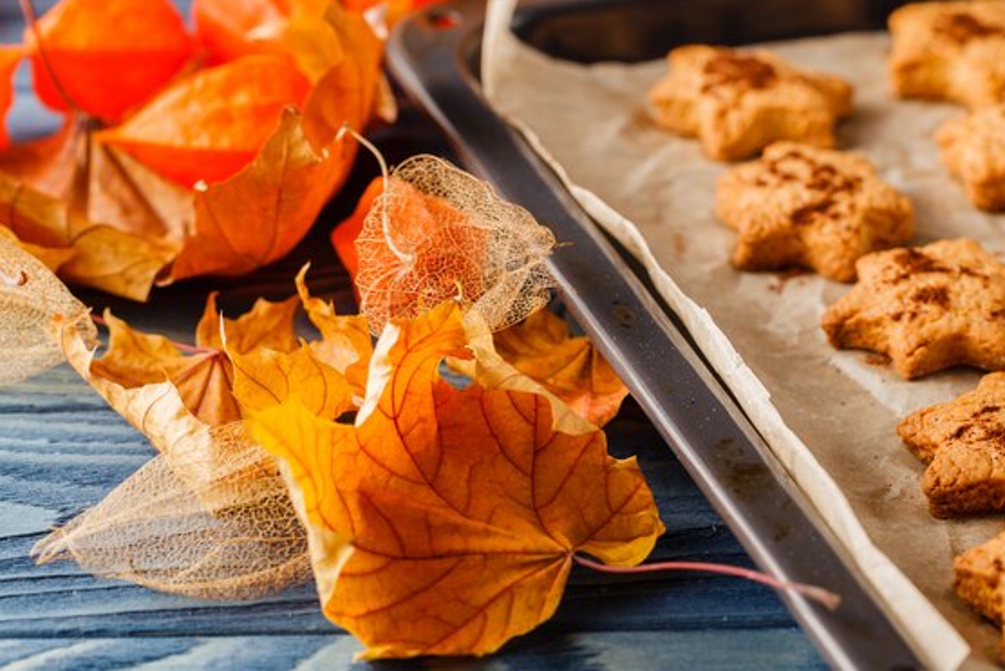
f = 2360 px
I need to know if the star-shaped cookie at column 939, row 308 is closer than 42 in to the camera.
yes

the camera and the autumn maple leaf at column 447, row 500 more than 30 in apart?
no

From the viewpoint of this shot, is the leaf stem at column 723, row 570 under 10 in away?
no

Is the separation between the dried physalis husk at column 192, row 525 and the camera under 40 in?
yes

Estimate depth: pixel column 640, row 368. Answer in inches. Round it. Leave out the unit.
22

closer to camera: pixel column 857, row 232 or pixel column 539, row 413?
pixel column 539, row 413

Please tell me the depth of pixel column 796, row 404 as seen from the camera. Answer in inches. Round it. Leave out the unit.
23

